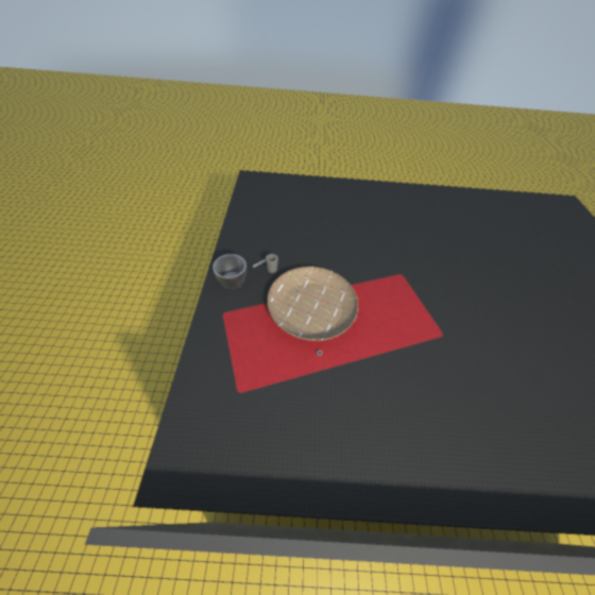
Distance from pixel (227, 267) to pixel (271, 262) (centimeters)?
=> 13.3
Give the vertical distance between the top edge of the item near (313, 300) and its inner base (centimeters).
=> 3.0
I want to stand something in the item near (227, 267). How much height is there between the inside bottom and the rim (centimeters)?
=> 6.0
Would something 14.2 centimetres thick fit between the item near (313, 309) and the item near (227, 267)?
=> nope
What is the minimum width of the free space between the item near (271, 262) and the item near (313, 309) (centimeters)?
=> 4.3
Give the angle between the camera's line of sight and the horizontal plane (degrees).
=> 53
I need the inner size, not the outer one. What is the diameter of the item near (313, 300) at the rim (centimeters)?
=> 24.8
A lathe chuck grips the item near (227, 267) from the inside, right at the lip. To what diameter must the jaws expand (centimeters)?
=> 8.3
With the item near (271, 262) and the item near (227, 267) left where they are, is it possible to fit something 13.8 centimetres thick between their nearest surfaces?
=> nope
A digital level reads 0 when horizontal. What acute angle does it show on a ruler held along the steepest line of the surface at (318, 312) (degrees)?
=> 0
